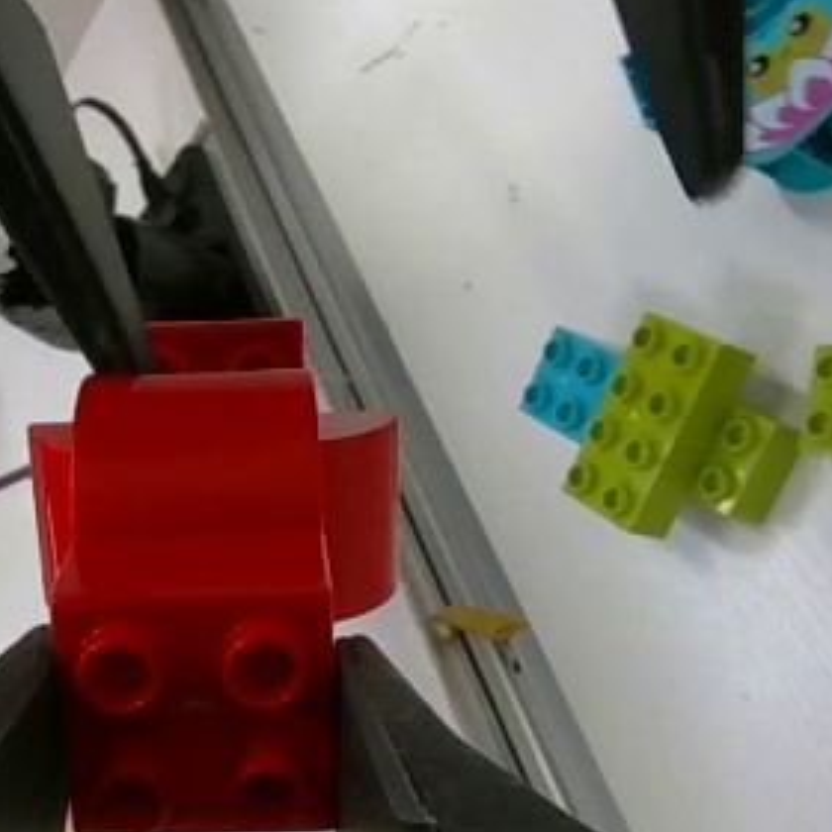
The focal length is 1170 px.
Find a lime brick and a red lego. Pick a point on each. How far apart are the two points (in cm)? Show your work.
Lime brick: at (676, 390), depth ~ 35.0 cm
Red lego: at (212, 512), depth ~ 14.4 cm
Difference in the image plane ~ 13.7 cm
Depth difference = 35.0 - 14.4 = 20.6 cm
Total distance = sqrt(difference in the image plane**2 + depth difference**2) = sqrt(13.7**2 + 20.6**2) = 24.7 cm
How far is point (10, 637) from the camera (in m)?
0.801
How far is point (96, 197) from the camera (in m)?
0.172
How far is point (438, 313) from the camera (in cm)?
49.8
